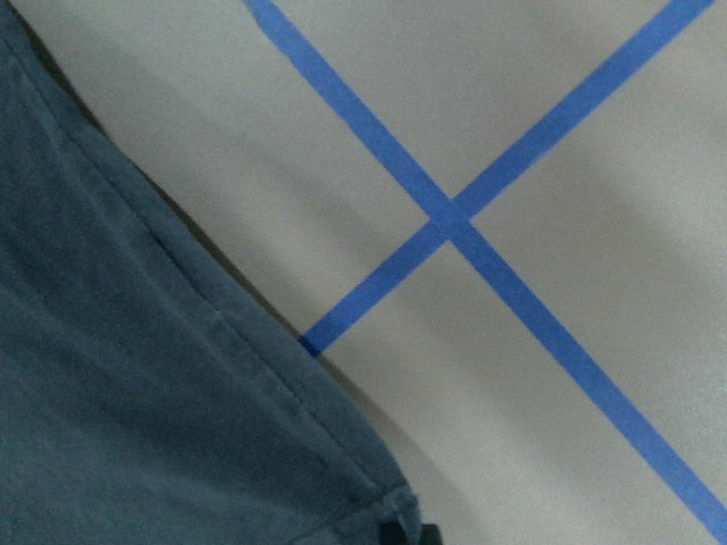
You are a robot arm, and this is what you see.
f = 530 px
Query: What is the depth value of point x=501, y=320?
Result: 19.5 centimeters.
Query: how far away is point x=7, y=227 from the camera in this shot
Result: 20.6 centimeters.
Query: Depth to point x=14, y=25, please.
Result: 20.8 centimeters.
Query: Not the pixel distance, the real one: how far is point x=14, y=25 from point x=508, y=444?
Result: 25.4 centimeters.
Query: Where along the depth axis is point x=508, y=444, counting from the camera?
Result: 19.8 centimeters.
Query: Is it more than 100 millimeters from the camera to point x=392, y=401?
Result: Yes.
